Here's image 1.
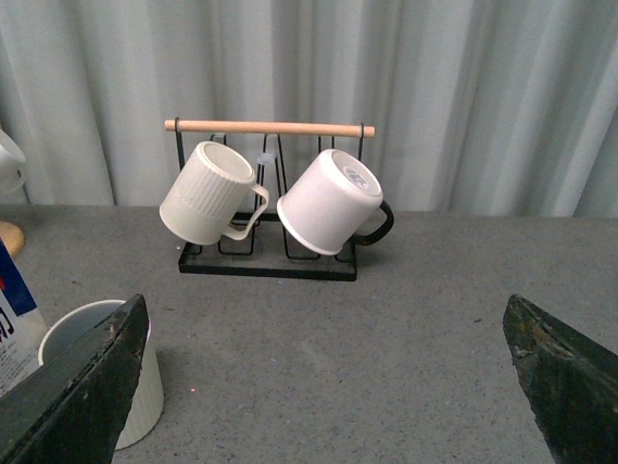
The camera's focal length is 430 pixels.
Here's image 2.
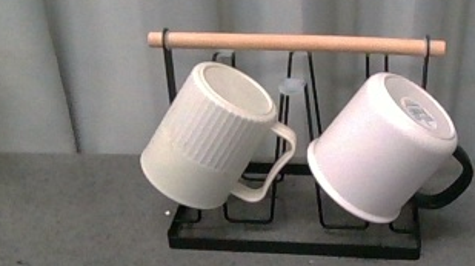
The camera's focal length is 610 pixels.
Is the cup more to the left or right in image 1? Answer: left
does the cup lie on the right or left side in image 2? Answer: right
